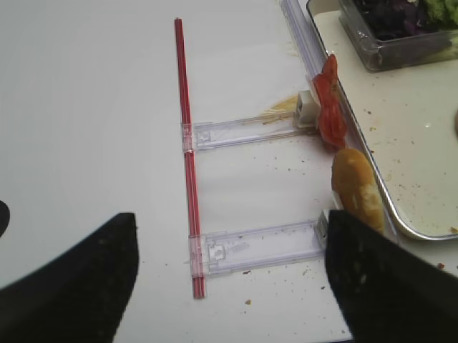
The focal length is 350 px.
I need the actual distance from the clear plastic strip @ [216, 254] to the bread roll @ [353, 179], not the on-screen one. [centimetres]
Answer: 14.4 cm.
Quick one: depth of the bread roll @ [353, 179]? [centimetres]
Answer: 27.0 cm.
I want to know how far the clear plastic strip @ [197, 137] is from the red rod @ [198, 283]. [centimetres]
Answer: 16.3 cm.
